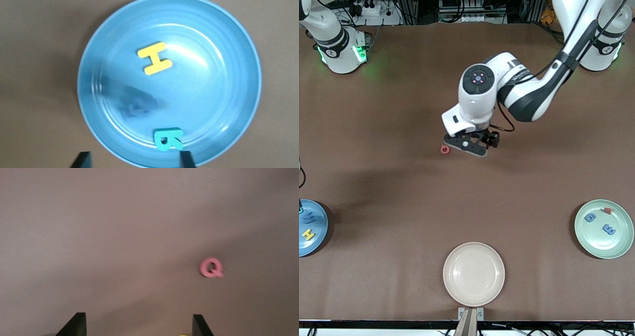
lateral offset of the blue plate at (222, 73) from the gripper fingers, in m? Round it. Use signs: + is right.
0.09

Please estimate how far the blue plate at (222, 73) lies ahead of the gripper tips along its pointing axis. Measure in m. Round it.
0.11

Where does the blue plate at (222, 73) lie vertically with respect to the gripper's line of approach, according to the wrist camera, in m? Round it. Positive means up.
0.05

